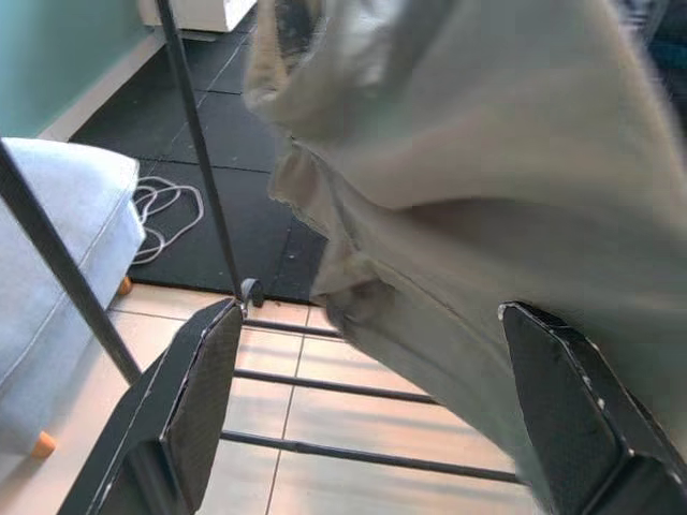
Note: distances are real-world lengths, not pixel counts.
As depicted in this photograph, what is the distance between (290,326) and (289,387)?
12.7cm

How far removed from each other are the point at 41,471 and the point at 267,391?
1.270 ft

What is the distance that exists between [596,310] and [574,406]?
0.072 ft

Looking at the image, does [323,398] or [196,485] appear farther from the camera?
[323,398]

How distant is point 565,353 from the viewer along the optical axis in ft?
0.264

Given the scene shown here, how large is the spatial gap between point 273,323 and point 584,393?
2.808 ft

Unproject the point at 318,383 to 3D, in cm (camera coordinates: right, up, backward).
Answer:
(-5.5, -24.2, -82.2)

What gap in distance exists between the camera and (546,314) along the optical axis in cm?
9.5

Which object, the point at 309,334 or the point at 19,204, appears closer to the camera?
the point at 19,204

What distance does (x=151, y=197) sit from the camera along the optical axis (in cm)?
116.0

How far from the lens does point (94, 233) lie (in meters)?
0.678

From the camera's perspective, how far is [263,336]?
2.932ft

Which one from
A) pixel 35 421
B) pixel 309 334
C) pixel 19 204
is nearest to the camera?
pixel 19 204

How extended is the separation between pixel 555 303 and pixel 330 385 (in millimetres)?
768

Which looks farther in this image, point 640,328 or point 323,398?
point 323,398

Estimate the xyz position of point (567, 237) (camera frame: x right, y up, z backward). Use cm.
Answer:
(4.4, 0.4, -8.7)

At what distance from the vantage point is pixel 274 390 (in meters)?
0.824

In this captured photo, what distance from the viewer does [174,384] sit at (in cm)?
7.5

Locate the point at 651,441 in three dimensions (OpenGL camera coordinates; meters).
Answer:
(0.045, -0.028, -0.064)

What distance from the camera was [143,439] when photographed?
0.065 metres

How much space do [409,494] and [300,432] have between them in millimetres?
212

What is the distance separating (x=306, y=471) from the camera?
2.416 feet

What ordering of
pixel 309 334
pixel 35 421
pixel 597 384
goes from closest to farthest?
pixel 597 384
pixel 35 421
pixel 309 334
